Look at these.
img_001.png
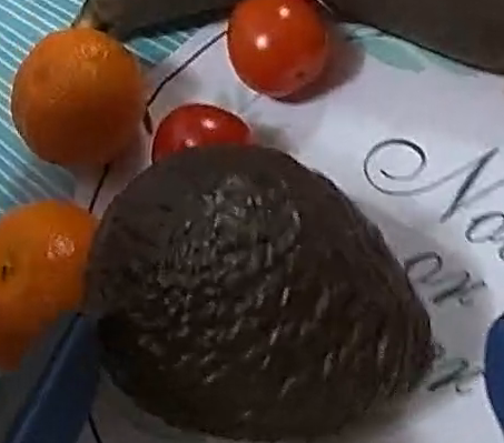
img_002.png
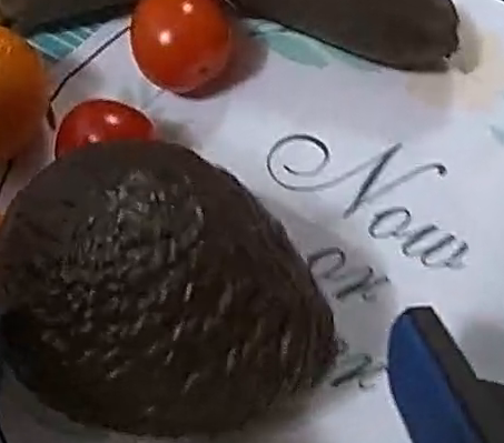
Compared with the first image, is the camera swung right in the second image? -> yes
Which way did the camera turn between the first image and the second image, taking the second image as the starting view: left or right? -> left
